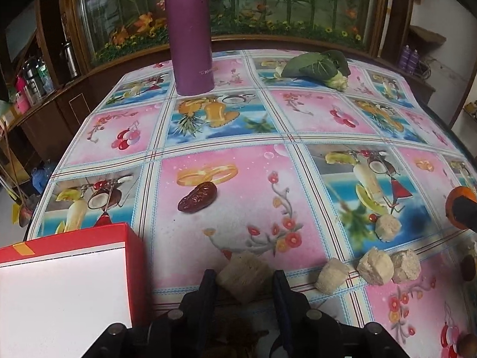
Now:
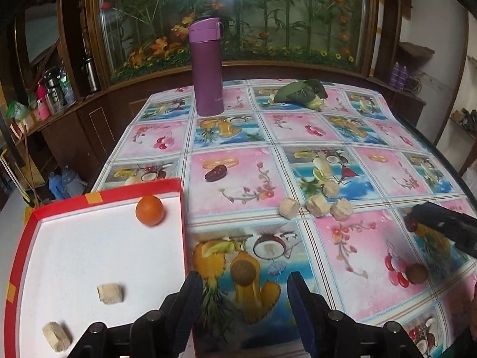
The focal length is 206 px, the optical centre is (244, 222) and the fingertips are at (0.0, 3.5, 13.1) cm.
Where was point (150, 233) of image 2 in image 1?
[93, 313]
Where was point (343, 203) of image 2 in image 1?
[410, 261]
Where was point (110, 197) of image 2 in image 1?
[40, 249]
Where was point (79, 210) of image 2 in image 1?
[15, 261]
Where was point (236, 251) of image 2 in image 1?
out of view
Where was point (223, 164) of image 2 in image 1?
[209, 180]
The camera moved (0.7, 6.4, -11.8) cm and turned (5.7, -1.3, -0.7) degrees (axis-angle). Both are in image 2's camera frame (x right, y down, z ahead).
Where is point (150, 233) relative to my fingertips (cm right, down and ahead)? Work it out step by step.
Same point in image 1: (93, 313)
Lens distortion: too large to triangulate
Depth by eye ≈ 21.5 cm
Right of the camera ≈ -10.6 cm
Down from the camera ≈ 1.3 cm
From the fingertips = (right, down, depth) - fingertips = (-10.6, 1.3, 21.5) - (0.0, 3.5, 13.1) = (-10.6, -2.2, 8.4) cm
Is that point where the fingertips would close? no
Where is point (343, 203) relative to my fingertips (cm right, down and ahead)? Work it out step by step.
Same point in image 1: (410, 261)
Lens distortion: too large to triangulate
Depth by eye ≈ 22.7 cm
Right of the camera ≈ 11.9 cm
Down from the camera ≈ -2.2 cm
From the fingertips = (right, down, depth) - fingertips = (11.9, -2.2, 22.7) - (0.0, 3.5, 13.1) = (11.9, -5.7, 9.6) cm
Is that point where the fingertips would close? no
